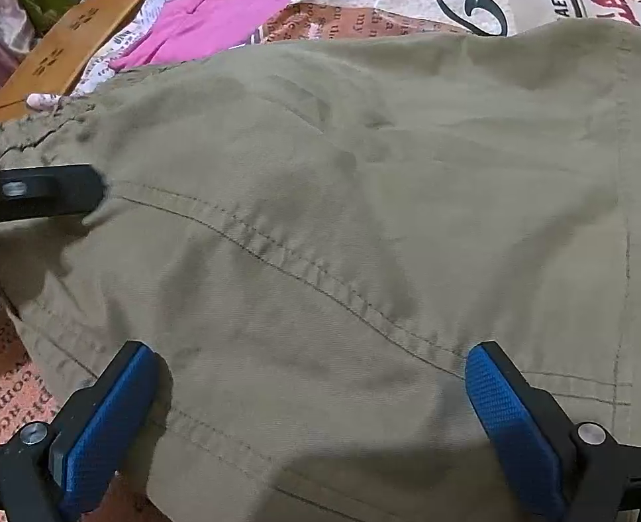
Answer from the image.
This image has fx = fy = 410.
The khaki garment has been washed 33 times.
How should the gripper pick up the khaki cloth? Pinch a fold of the fabric between the fingers and lift slowly, so that it doesn't slip or drag the cloth beneath it.
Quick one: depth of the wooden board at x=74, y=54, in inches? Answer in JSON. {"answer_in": 21.9}
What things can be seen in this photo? There is a large khaki cloth item with stitched seams, some pink fabric, a piece of wood, printed fabric with lettering, and black gripper parts, some with blue pads.
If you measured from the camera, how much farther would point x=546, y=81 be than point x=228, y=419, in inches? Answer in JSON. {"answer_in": 3.0}
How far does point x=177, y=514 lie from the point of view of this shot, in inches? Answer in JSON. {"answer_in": 3.7}
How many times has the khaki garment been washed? 33 times
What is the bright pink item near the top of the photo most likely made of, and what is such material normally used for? It looks like fabric, which is normally used for making clothes or household linens.
